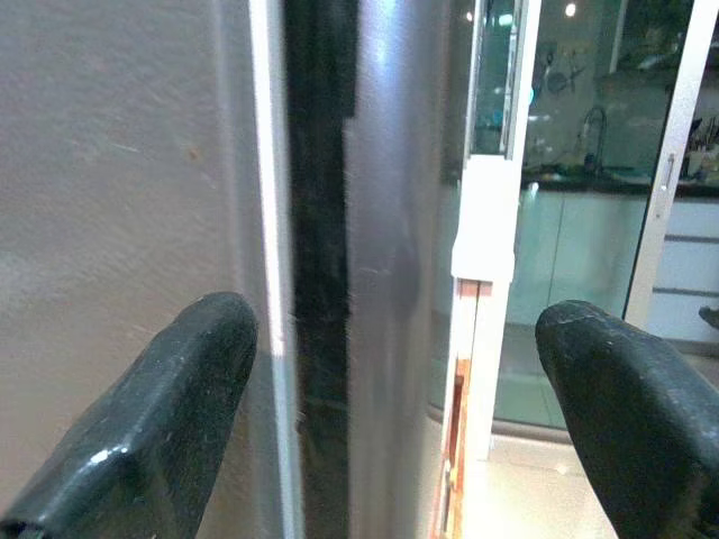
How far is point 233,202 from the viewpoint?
10.0 centimetres

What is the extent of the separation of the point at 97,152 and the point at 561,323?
0.105m

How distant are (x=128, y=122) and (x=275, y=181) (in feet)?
0.106

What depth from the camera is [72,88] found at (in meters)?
0.095

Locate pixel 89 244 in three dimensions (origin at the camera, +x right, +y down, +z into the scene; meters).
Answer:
(-0.065, -0.006, 0.108)

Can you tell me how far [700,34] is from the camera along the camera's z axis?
3.168 ft

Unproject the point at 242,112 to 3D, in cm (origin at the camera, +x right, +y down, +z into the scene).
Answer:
(-2.3, -3.0, 8.8)

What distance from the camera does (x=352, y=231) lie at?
0.336ft

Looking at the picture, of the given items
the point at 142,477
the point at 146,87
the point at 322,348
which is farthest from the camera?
the point at 322,348

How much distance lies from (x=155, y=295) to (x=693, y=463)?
0.108 meters

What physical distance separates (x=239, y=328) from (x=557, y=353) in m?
0.063

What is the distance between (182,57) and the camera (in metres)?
0.084

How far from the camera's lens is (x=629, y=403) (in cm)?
6.8

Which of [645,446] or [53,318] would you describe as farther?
[53,318]

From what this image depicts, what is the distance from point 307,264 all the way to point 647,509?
7.5cm

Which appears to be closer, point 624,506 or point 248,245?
point 624,506

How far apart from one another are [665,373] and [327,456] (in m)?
0.086

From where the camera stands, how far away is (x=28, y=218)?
0.108 meters

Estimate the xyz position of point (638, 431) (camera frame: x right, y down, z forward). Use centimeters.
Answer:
(4.0, 2.3, 6.6)

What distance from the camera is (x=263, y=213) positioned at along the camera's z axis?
10.1cm

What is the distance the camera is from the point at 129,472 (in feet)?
0.184

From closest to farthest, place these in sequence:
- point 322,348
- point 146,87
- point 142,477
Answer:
point 142,477 → point 146,87 → point 322,348
